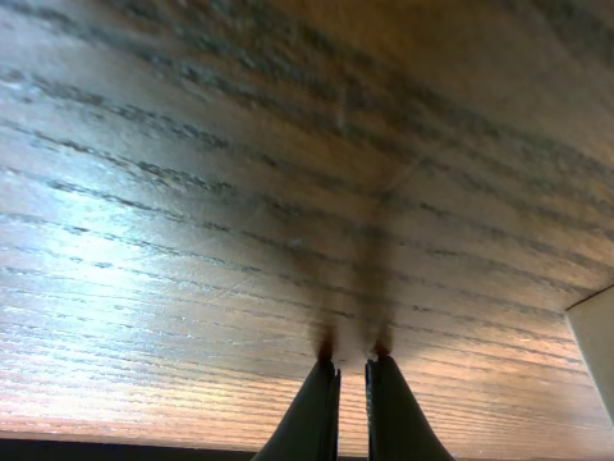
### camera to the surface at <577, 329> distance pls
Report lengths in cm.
7.2 centimetres

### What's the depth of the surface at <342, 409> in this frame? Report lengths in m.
0.126 metres

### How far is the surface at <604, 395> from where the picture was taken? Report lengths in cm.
6.5 centimetres

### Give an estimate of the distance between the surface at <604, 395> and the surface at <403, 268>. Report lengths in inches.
1.6 inches

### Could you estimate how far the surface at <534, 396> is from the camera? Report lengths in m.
0.126 metres

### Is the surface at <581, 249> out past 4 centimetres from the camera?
yes

